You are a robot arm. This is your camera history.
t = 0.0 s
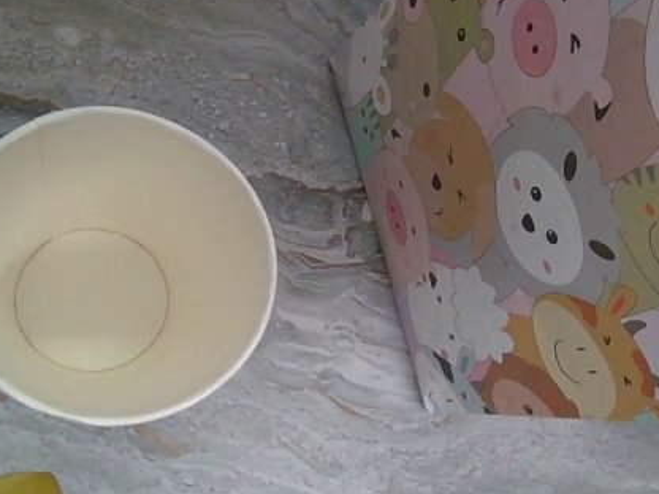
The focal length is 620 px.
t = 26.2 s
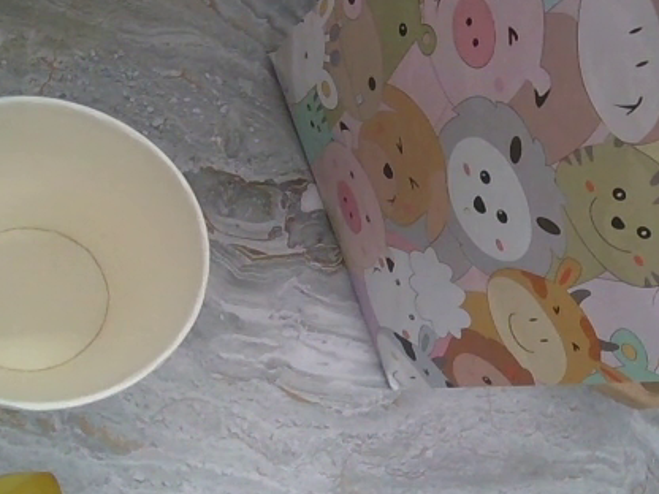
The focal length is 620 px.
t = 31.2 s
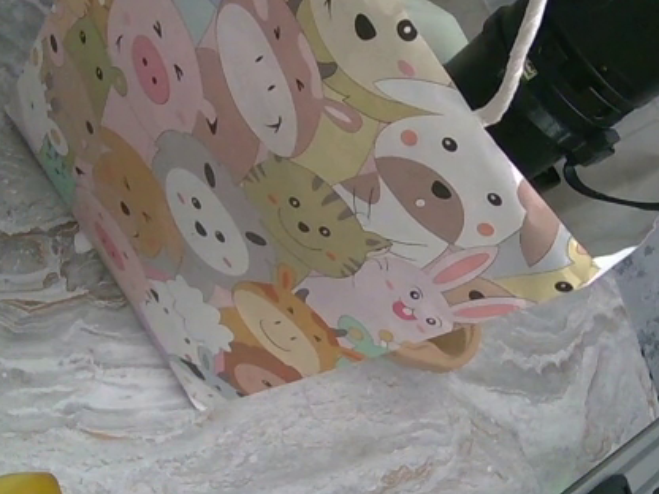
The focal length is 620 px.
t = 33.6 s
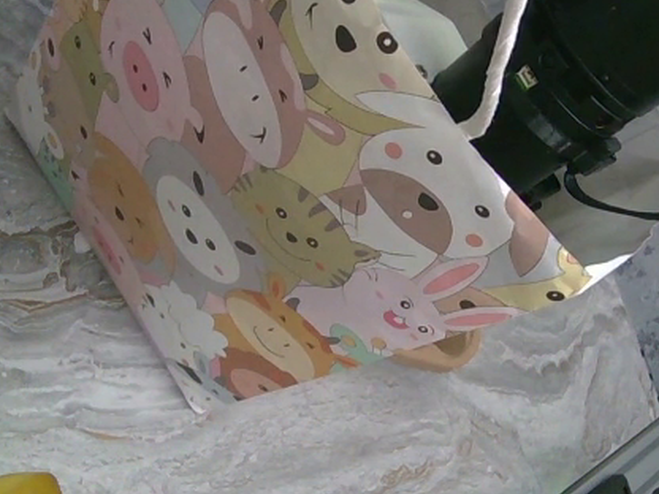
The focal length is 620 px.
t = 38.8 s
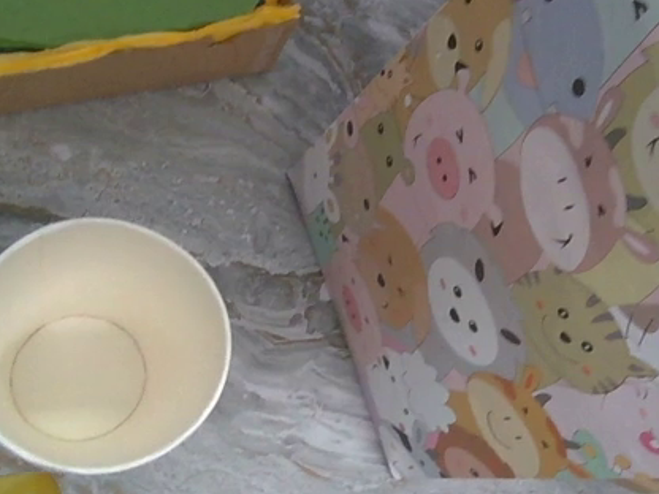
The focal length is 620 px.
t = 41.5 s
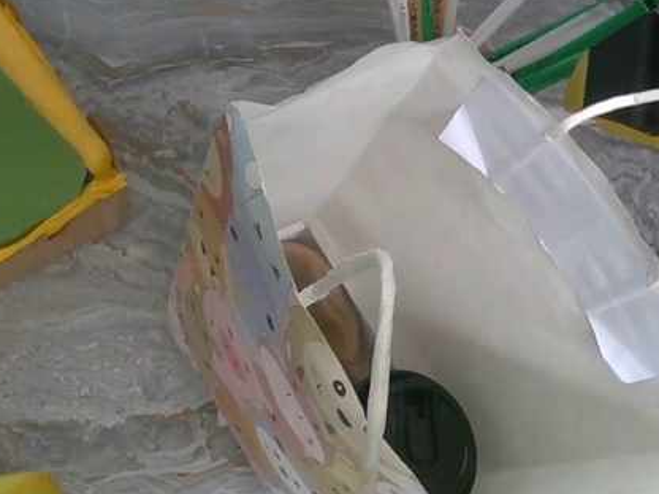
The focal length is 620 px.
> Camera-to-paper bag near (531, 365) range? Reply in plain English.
Looks like 32.4 cm.
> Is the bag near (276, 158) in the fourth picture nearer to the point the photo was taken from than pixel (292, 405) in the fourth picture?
yes
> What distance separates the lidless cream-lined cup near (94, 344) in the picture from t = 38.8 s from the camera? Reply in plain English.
Looks like 31.2 cm.
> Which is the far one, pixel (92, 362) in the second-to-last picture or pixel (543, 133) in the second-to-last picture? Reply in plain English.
The farther one is pixel (92, 362) in the second-to-last picture.
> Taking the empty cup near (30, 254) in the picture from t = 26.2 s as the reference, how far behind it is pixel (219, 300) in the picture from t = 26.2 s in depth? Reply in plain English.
Just about 5.7 cm.
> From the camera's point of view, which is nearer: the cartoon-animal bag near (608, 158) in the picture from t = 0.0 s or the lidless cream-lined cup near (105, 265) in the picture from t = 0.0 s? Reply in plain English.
The cartoon-animal bag sits closer.
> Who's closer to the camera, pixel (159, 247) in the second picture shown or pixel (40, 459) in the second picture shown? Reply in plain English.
Pixel (159, 247) in the second picture shown.
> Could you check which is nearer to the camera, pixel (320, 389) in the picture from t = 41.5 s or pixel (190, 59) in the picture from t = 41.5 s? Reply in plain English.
Pixel (320, 389) in the picture from t = 41.5 s is closer to the camera.
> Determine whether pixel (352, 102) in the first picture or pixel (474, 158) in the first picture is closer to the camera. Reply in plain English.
Should be pixel (474, 158) in the first picture.
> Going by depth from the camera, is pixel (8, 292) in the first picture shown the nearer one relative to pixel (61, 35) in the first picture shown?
yes
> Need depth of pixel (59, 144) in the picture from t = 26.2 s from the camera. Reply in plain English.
About 20.3 cm.
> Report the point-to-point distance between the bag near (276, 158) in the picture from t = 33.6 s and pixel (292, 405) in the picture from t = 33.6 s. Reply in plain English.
24.6 cm
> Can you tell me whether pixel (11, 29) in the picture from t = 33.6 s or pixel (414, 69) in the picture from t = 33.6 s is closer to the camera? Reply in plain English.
It looks like pixel (414, 69) in the picture from t = 33.6 s is nearer.
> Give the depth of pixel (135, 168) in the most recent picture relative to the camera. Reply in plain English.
Approximately 47.8 cm.
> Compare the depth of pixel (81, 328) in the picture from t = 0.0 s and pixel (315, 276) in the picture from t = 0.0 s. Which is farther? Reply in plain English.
Pixel (315, 276) in the picture from t = 0.0 s sits farther back.
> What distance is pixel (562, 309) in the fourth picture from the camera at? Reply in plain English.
Somewhere near 63.7 cm.
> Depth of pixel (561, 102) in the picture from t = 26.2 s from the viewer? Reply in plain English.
19.6 cm, roughly.
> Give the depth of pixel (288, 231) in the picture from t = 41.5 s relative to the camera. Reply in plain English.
About 43.8 cm.
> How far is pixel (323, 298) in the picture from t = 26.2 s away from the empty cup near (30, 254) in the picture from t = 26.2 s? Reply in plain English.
roughly 15.3 cm
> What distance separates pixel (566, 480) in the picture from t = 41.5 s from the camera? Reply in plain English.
Roughly 29.7 cm from the viewpoint.
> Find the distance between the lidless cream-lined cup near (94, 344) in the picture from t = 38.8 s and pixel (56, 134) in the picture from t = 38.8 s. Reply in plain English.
About 12.7 cm.
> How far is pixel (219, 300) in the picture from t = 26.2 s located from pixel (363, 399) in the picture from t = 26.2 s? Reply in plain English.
About 10.1 cm apart.
